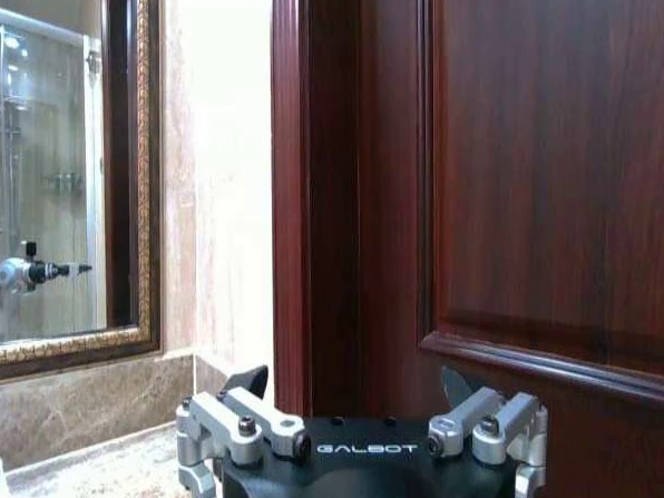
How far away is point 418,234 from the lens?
50.0 cm

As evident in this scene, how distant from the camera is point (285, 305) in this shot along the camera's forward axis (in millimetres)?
551

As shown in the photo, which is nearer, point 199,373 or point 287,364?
point 287,364

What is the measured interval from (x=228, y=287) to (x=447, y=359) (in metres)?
0.466

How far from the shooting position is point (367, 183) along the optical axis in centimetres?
57.6

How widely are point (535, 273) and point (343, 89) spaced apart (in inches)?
13.55

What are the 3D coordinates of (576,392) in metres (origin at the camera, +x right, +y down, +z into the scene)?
(0.242, 0.107, 0.352)

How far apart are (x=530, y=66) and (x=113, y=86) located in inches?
70.53

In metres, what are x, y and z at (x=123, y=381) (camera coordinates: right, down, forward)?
(-0.445, 0.212, 0.768)

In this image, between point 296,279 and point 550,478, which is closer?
point 550,478

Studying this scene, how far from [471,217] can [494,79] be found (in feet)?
0.398

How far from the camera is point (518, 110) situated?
39.6 cm

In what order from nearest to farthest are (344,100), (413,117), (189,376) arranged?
(413,117) < (344,100) < (189,376)

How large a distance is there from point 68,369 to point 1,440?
123 mm

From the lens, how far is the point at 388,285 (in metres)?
0.541

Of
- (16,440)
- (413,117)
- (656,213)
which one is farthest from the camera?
(16,440)

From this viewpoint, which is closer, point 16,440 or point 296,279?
point 296,279

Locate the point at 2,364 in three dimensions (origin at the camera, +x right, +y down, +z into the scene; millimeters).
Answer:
(-583, 154, 644)

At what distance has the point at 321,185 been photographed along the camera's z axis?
0.547 meters

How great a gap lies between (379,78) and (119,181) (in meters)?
1.483

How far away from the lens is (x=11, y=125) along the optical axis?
1873 mm

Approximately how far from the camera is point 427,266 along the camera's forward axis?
0.490m

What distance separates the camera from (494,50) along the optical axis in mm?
417
